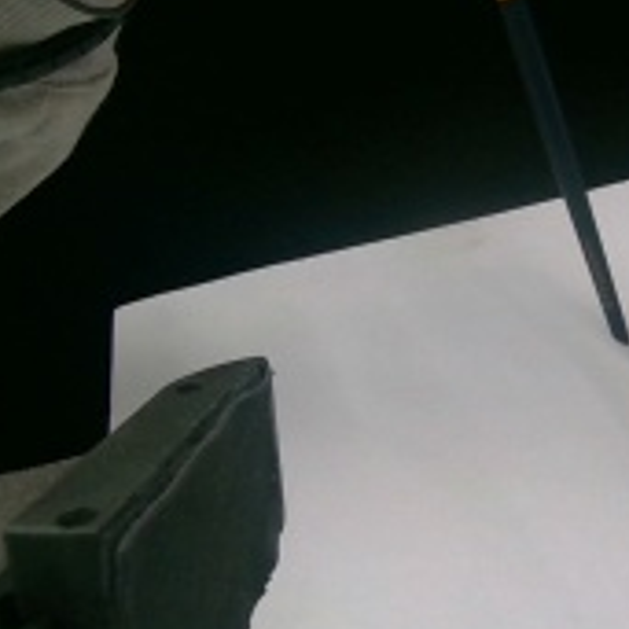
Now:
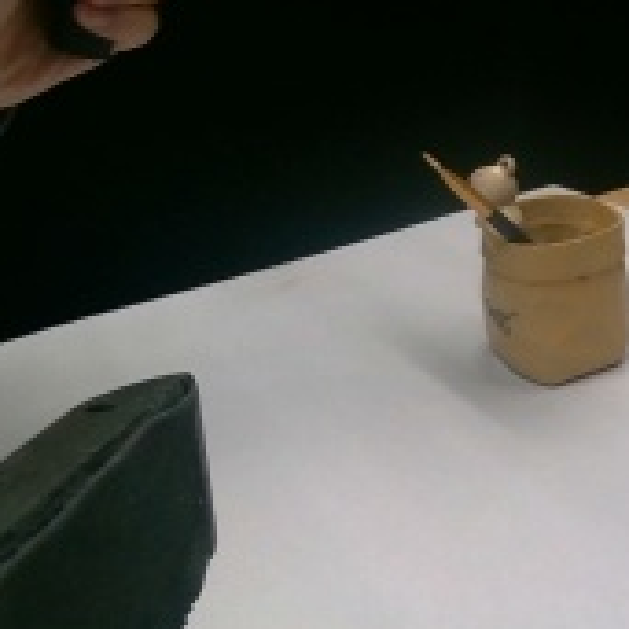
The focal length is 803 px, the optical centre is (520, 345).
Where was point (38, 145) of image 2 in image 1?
[230, 81]
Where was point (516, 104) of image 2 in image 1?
out of view
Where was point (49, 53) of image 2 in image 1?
moved
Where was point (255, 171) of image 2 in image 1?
[431, 115]
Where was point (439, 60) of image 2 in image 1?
[626, 4]
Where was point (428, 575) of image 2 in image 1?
out of view
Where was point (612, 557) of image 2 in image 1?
out of view
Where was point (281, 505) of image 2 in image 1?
[473, 494]
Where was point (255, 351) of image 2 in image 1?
[441, 314]
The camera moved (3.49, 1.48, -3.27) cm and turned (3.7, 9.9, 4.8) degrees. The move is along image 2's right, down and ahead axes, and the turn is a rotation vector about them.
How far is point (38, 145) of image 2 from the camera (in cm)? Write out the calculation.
Match in image 1: (230, 81)
Lens distortion: small
Corrected for the turn = (230, 81) rotated by (-3.7, -9.9, -4.8) degrees = (47, 150)
Shift in x = 47 - 38 = 9 px, too small to triangulate
Depth: about 104.3 cm
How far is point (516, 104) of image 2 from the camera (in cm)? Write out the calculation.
Match in image 1: out of view, so can't triangulate
Depth: about 125.6 cm
